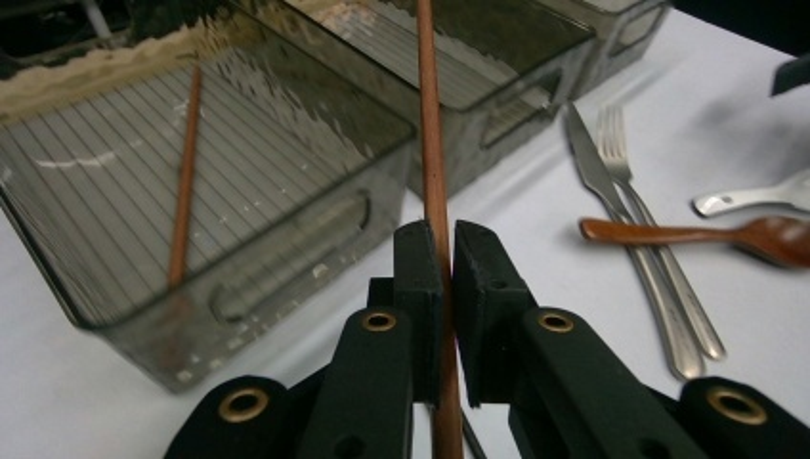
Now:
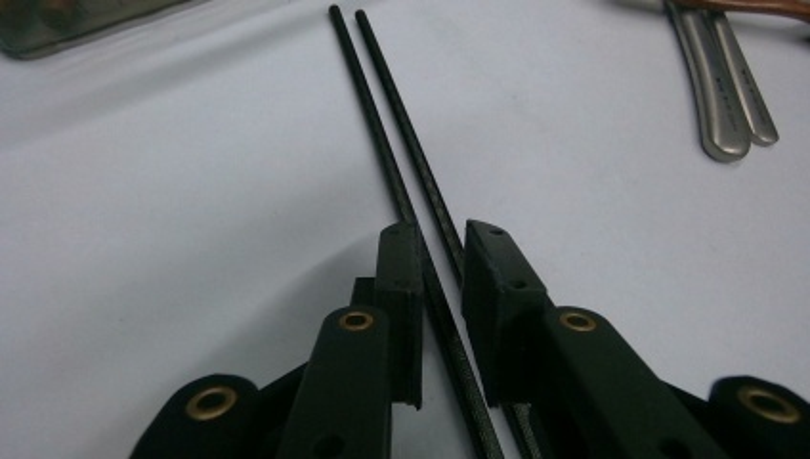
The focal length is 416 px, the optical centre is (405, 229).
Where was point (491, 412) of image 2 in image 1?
on the gripper
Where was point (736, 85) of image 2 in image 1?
[686, 309]
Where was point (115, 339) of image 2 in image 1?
out of view
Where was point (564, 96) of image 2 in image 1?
hidden
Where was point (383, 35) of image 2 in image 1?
hidden
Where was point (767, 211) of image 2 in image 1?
hidden
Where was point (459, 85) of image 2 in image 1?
hidden
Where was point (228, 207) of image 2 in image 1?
out of view
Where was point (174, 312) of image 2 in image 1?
out of view
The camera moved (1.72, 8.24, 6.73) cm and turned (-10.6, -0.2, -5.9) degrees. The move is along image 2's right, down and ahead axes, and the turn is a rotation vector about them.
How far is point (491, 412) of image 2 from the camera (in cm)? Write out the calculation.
Same point in image 1: it moves with the camera, so can't triangulate
Depth ≈ 11.0 cm
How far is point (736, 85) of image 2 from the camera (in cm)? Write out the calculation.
Same point in image 1: (686, 309)
Lens distortion: small
Corrected for the turn = (686, 309) rotated by (10.6, 0.2, 5.9) degrees = (676, 259)
Shift in y = 259 − 85 = 174 px
Pixels from centre = 259 − 229 = 30 px
Depth = (focal length × move down − pixels from centre × move ahead) ÷ shift = (416 × 8.24 − 30 × 6.73) ÷ 174 = (3427.84 − 201.9) ÷ 174 = 3225.94 ÷ 174 = 18.5 cm
